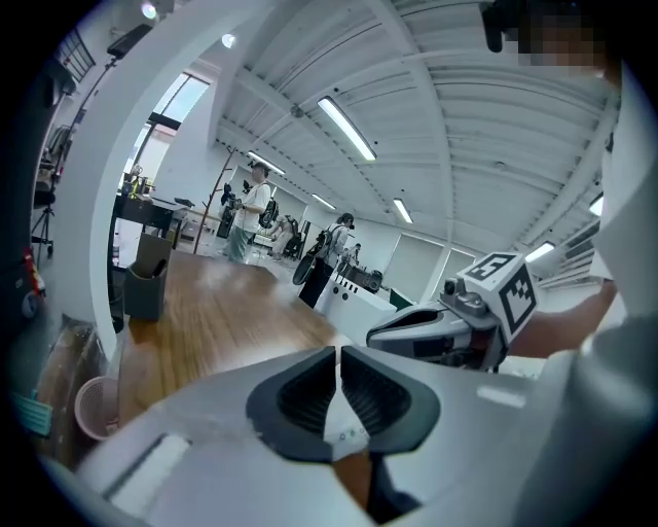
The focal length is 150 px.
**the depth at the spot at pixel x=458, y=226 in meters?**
Close to 3.14 metres.

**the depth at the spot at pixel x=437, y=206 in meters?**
Close to 2.97 metres.

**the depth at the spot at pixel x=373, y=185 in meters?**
Close to 3.42 metres.

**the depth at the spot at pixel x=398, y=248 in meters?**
Close to 4.39 metres.

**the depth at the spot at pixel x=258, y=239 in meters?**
Close to 5.08 metres.

